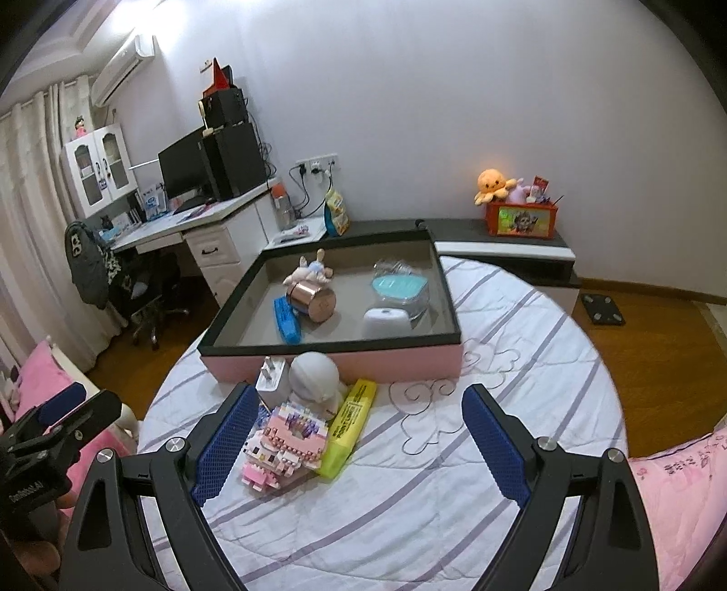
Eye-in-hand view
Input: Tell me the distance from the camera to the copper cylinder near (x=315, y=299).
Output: 33.6 cm
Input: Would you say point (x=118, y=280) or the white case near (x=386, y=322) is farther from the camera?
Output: point (x=118, y=280)
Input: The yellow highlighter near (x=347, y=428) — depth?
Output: 22.8 cm
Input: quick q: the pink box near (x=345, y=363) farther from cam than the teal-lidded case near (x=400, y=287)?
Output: no
